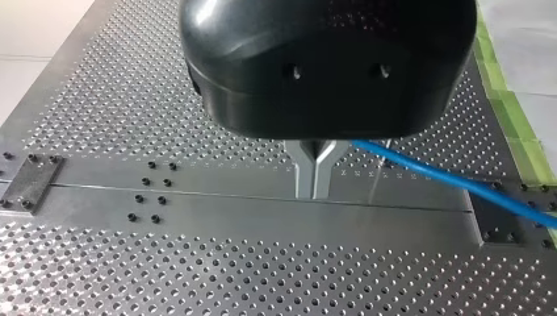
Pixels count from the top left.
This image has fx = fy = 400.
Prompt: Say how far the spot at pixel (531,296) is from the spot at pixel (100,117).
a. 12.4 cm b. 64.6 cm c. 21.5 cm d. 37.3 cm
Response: b

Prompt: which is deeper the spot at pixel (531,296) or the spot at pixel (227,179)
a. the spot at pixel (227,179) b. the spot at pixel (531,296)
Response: a

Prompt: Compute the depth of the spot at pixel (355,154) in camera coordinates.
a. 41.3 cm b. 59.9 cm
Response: b

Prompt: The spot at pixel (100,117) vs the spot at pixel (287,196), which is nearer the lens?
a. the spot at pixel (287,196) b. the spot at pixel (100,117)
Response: a

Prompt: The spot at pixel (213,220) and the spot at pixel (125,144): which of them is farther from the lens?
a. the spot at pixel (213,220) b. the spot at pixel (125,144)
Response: b

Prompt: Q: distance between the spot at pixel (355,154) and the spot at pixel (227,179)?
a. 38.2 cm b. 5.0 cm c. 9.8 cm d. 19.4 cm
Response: d

